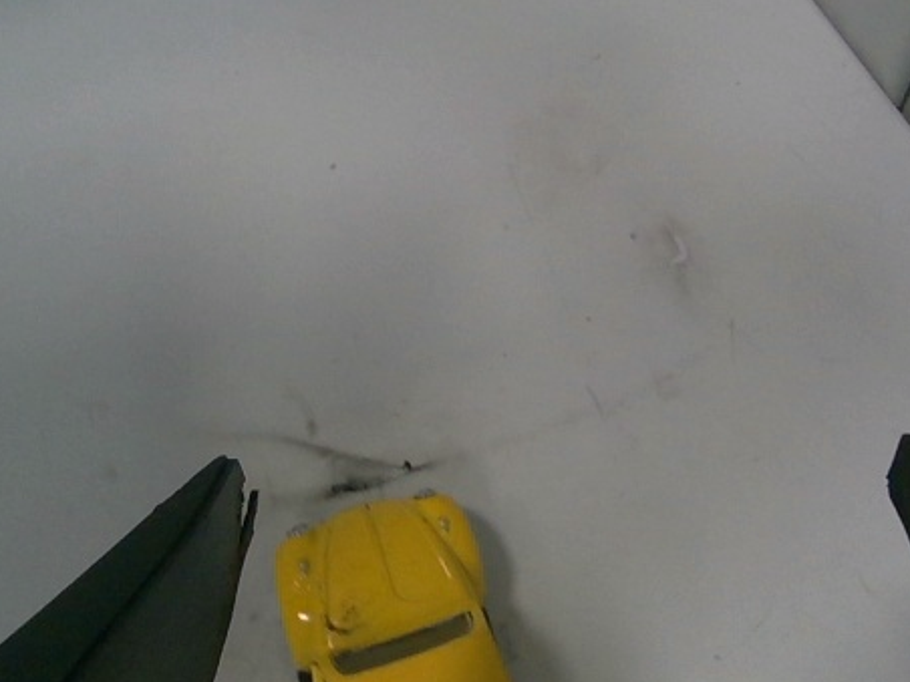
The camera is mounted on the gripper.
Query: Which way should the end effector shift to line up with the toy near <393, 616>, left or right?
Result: left
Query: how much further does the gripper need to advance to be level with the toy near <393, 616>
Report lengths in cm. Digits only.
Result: 3.1
